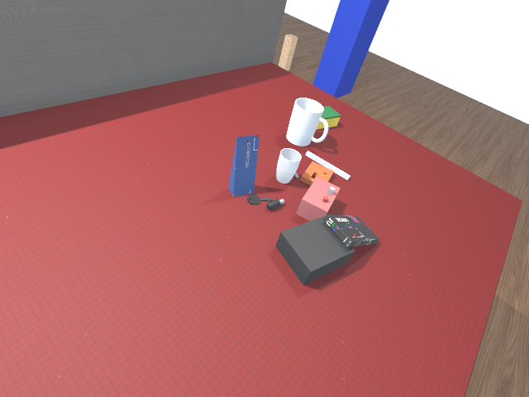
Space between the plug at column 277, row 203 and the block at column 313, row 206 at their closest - 1.2 in
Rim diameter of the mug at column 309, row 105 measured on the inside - 2.7 in
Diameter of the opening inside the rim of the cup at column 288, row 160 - 1.7 in
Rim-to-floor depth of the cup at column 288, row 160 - 2.6 in
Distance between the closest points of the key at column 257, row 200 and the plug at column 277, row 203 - 0.3 in
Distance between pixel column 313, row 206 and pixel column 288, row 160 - 4.3 in
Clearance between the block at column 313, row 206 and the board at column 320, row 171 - 0.7 in
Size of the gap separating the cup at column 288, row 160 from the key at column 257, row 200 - 2.3 in
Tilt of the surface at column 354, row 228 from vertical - 66°
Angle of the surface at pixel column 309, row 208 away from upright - 1°
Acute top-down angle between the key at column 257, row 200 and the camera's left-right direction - 11°
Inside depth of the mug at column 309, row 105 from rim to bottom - 3.8 in
